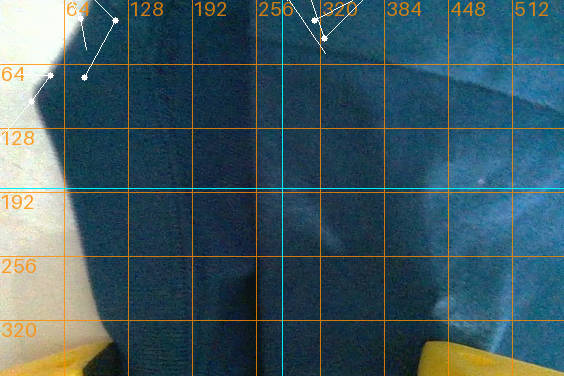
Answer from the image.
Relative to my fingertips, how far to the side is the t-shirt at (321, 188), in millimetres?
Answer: Right: 10 millimeters.
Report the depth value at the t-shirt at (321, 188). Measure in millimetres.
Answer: 77 millimeters.
